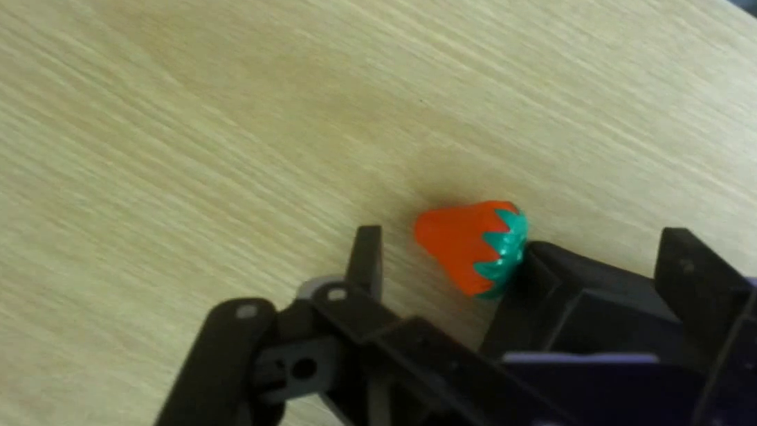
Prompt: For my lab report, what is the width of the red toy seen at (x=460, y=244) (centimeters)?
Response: 4.0 centimeters

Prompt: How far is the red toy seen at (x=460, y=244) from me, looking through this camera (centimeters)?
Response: 21.3 centimeters

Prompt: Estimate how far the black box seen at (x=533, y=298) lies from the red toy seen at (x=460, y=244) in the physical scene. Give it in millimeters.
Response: 37 millimeters

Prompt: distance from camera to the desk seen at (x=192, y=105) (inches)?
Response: 9.3 inches

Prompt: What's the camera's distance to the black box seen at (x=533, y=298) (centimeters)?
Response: 20.6 centimeters

